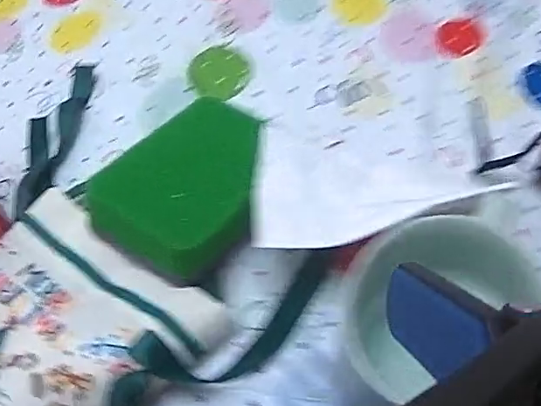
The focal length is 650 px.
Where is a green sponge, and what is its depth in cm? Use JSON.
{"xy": [173, 204], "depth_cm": 30.1}
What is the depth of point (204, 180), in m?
0.313
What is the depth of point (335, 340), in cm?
28.9
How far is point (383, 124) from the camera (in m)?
0.376
